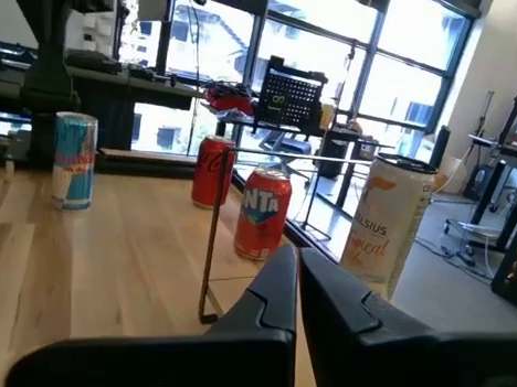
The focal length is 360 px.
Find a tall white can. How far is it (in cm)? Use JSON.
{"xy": [394, 199], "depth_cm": 29.8}
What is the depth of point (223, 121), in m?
2.66
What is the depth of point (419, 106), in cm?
499.8
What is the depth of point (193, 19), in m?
3.38
